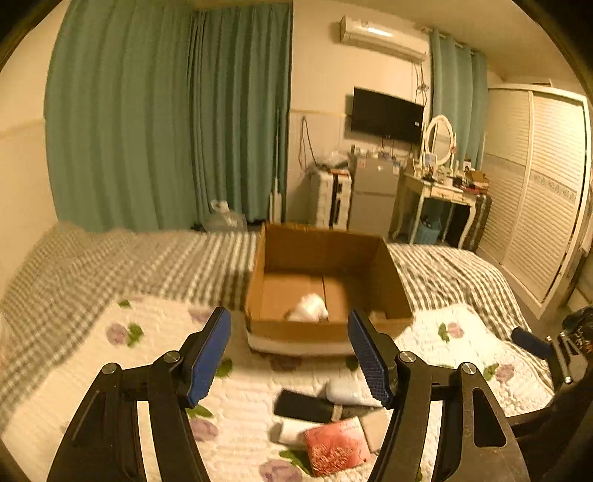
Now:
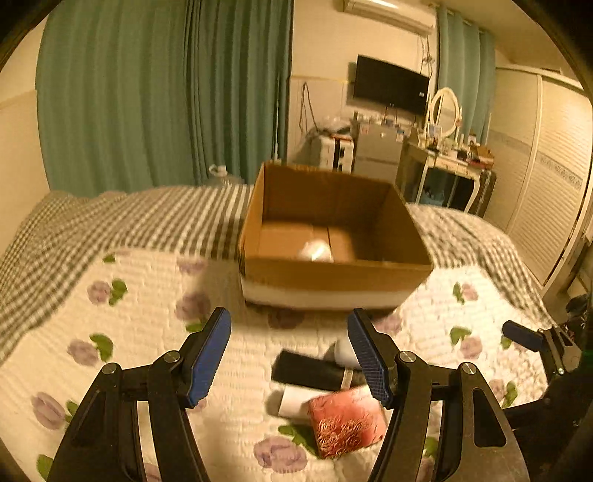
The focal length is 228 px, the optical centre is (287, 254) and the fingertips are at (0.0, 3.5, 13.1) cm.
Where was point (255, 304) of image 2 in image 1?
[259, 351]
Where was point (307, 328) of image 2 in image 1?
[304, 371]
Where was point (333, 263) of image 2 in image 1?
[326, 319]
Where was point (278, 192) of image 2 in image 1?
[278, 248]
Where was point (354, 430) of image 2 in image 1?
[342, 454]
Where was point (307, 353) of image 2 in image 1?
[303, 392]
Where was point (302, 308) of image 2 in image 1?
[299, 355]
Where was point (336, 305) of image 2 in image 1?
[329, 352]
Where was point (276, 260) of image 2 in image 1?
[277, 321]
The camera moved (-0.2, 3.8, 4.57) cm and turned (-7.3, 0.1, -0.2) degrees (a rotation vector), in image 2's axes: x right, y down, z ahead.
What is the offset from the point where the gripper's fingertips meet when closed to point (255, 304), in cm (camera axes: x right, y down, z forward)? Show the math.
In image 1: (259, 351)
Lens distortion: too large to triangulate
Depth by eye ≈ 27.4 cm
Right of the camera ≈ -4.0 cm
Down from the camera ≈ 6.2 cm
Offset = (right, down, depth) − fingertips = (-4.0, 6.2, 27.4) − (0.0, 3.5, 13.1) = (-4.0, 2.7, 14.3) cm
Between the fingers? no
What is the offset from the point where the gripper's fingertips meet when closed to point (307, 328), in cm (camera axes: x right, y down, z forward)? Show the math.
In image 1: (304, 371)
Lens distortion: too large to triangulate
Depth by eye ≈ 27.8 cm
Right of the camera ≈ 2.5 cm
Down from the camera ≈ 9.4 cm
Offset = (right, down, depth) − fingertips = (2.5, 9.4, 27.8) − (0.0, 3.5, 13.1) = (2.5, 5.9, 14.7) cm
Between the fingers? no
